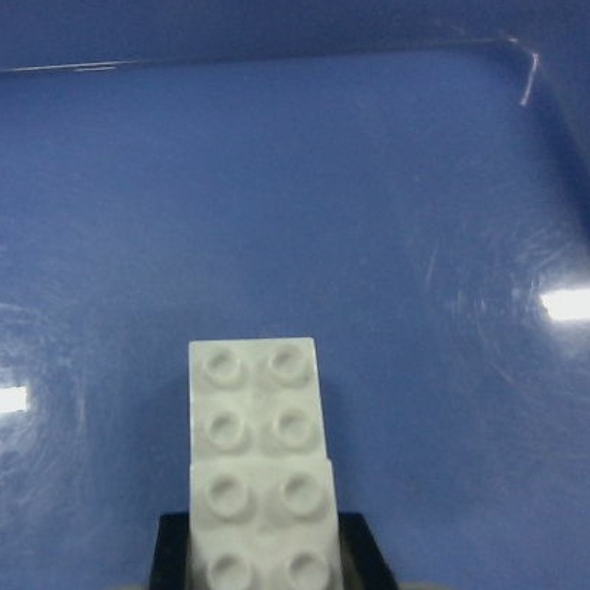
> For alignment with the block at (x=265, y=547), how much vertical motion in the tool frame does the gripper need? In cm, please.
up: 1.1 cm
